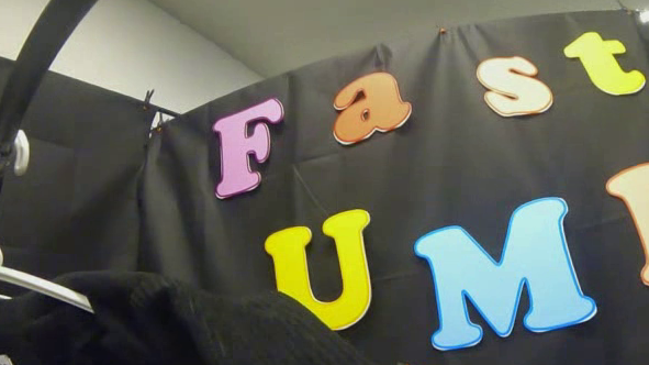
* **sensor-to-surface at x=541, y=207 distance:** 610mm
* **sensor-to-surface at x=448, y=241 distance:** 678mm
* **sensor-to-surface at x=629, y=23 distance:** 681mm
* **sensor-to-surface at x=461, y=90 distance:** 856mm
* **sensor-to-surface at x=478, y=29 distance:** 952mm
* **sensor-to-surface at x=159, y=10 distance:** 2073mm
